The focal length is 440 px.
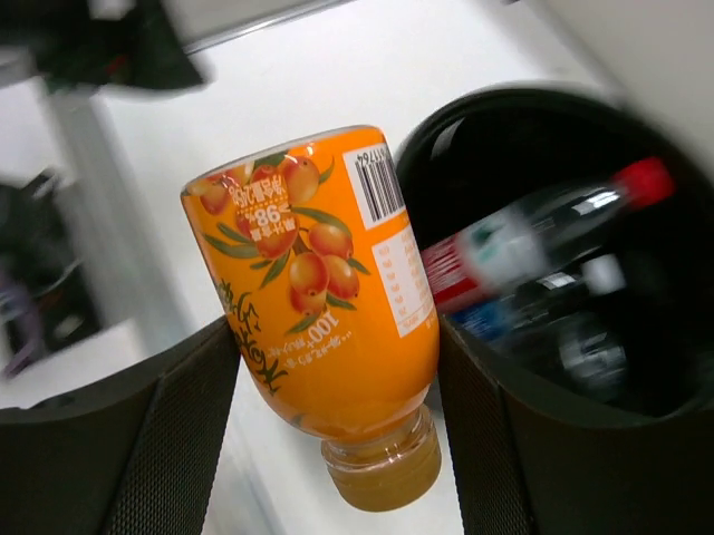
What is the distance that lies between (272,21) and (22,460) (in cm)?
75.5

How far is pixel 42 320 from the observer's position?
48.2 centimetres

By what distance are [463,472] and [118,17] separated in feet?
1.090

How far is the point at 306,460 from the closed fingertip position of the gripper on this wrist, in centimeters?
35.6

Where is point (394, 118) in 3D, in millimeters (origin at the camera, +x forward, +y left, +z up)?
(620, -53, 221)

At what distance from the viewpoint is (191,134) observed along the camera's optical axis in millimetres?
591

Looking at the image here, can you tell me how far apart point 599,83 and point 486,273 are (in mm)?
511

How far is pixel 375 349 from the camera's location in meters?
0.113

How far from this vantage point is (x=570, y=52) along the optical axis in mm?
683

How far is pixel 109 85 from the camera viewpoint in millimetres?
300

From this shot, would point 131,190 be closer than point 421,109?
Yes

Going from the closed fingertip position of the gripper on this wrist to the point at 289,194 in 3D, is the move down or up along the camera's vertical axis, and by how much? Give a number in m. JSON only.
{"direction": "up", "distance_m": 0.035}

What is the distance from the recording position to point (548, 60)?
0.676 metres

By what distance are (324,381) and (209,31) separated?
713 mm

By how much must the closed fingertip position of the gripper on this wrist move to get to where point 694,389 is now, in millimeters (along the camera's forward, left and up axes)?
(94, -197, -49)

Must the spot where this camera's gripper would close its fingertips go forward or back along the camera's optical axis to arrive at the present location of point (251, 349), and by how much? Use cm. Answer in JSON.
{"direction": "back", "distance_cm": 3.1}

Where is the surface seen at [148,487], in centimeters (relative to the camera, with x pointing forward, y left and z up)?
(8.4, 4.1, -4.2)

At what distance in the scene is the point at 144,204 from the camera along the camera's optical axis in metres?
0.549

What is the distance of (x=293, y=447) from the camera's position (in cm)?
45.8

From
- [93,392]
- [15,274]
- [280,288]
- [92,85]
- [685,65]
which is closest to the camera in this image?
[93,392]

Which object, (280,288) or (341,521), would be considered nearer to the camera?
(280,288)

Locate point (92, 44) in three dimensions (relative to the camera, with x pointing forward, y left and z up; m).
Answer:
(0.286, 0.176, 0.153)

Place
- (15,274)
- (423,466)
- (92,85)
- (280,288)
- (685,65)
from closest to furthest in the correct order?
(280,288)
(423,466)
(92,85)
(15,274)
(685,65)

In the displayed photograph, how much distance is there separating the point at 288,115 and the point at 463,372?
57.2 centimetres

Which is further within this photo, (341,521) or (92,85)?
(341,521)

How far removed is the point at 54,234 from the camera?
52.4cm

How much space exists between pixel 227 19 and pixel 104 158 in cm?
29.5
